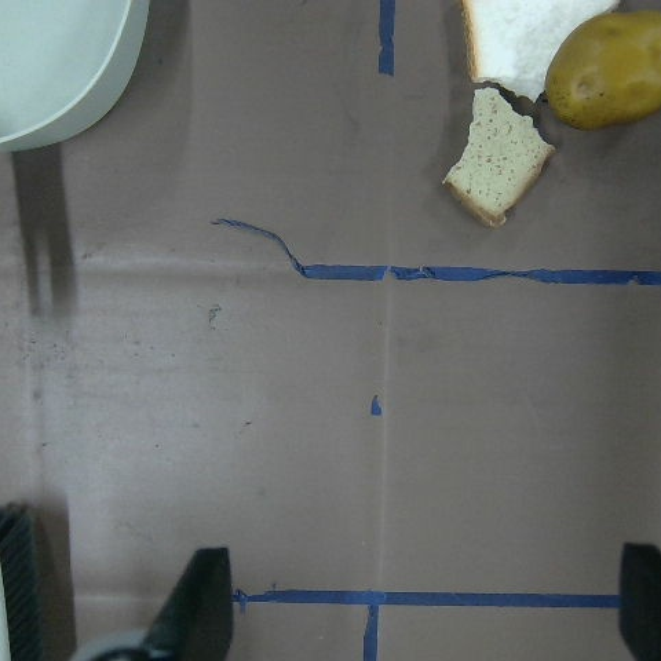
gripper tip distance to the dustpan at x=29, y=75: 43.3 centimetres
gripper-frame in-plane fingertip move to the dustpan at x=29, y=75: 24.7 centimetres to the left; 19.9 centimetres up
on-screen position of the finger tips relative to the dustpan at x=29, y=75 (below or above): below
